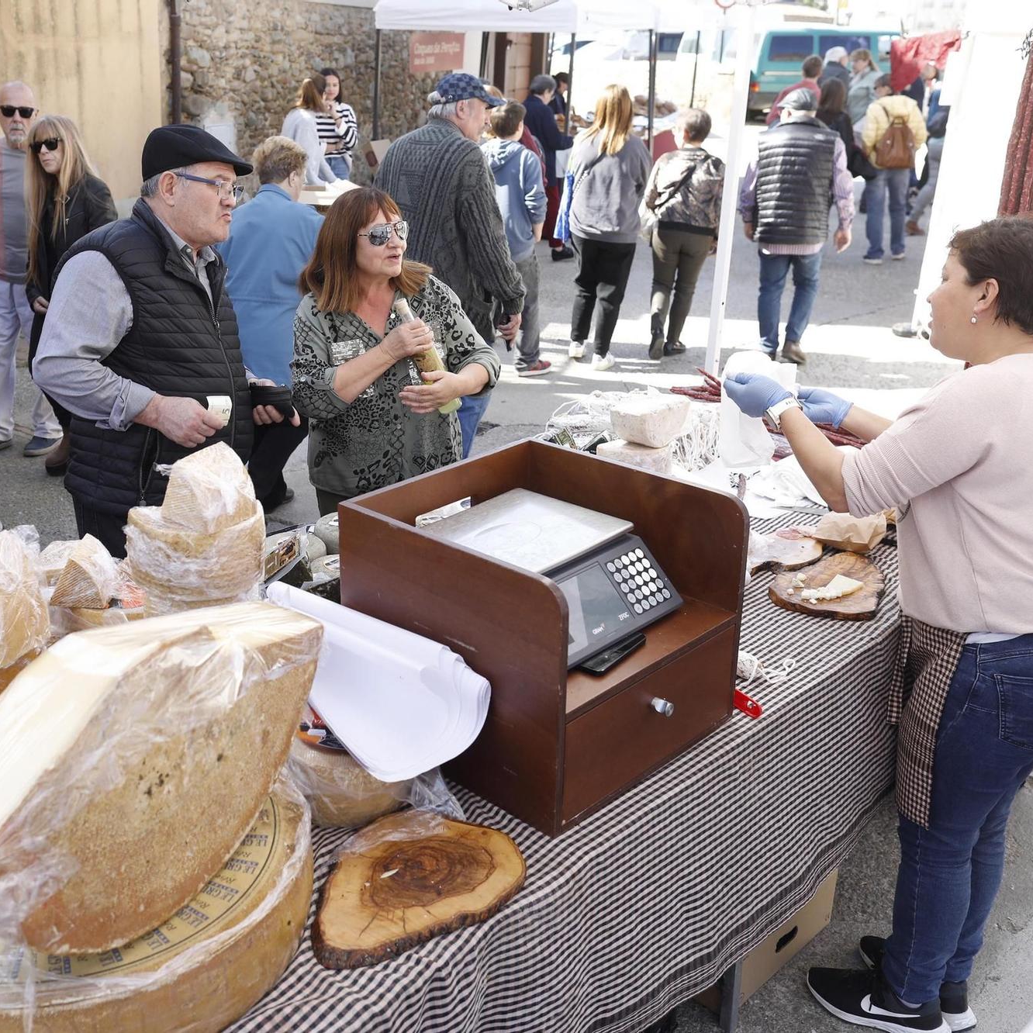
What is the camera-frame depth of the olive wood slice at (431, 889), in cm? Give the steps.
Edge pixels: (310, 936), (520, 851)
True size across the view ≈ 33.3 cm
Size in pixels = √((520 − 310)² + (936 − 851)²) = 227 px
Focal length ≈ 1150 px
Depth = focal length × true size / size in pixels = 1150 × 33.3 / 227 = 168.7 cm
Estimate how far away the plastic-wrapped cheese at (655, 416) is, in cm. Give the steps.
Edge pixels: (609, 416), (687, 416)
True size across the view ≈ 20.6 cm
Size in pixels = 687 − 609 = 78 px
Depth = focal length × true size / size in pixels = 1150 × 20.6 / 78 = 303.7 cm
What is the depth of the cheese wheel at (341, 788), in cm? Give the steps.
Edge pixels: (286, 763), (406, 799)
True size across the view ≈ 19.5 cm
Size in pixels = √((406 − 286)² + (799 − 763)²) = 125 px
Depth = focal length × true size / size in pixels = 1150 × 19.5 / 125 = 179.4 cm
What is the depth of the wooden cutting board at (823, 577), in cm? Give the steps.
Edge pixels: (775, 577), (884, 589)
True size across the view ≈ 26.7 cm
Size in pixels = √((884 − 775)² + (589 − 577)²) = 110 px
Depth = focal length × true size / size in pixels = 1150 × 26.7 / 110 = 279.1 cm
